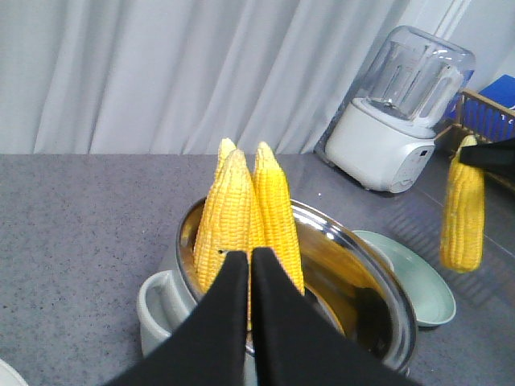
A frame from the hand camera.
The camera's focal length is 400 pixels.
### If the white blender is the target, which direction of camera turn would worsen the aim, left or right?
Left

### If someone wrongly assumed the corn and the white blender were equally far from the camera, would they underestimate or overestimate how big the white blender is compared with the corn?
Underestimate

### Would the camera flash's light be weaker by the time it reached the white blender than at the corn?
Yes

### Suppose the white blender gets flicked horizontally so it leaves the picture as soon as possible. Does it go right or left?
Right

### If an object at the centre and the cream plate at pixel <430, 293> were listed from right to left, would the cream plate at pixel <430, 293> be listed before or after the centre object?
Before

